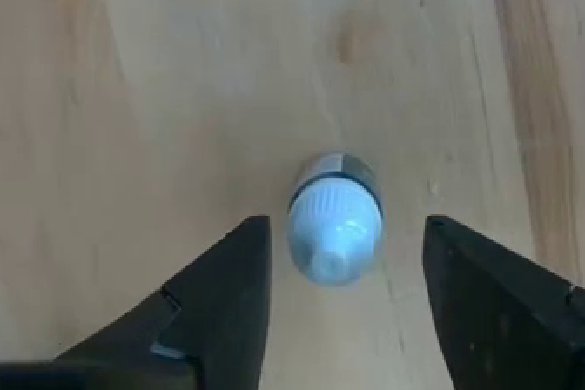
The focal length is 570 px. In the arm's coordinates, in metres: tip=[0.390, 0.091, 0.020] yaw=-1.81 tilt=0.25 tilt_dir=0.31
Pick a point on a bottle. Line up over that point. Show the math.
Bottle: pixel (336, 204)
Going straight down, the gripper lands at: (360, 246)
Offset right in the picture: about -0.005 m
Offset up in the picture: about 0.010 m
Picture right, in the arm's axes = (cos(yaw), sin(yaw)) = (cos(-1.81), sin(-1.81)) = (-0.237, -0.972)
Picture up, in the arm's axes = (-sin(yaw), cos(yaw)) = (0.972, -0.237)
Move = offset right * picture right + offset up * picture up = -0.005 * (-0.237, -0.972) + 0.010 * (0.972, -0.237) = (0.011, 0.002) m
Goal = tip + move = (0.390, 0.091) + (0.011, 0.002) = (0.401, 0.093) m
Distance to move = sqrt(0.011^2 + 0.002^2) = 0.011 m
Lined up to begin with (within 0.02 m)? 0.011 < 0.02, so yes
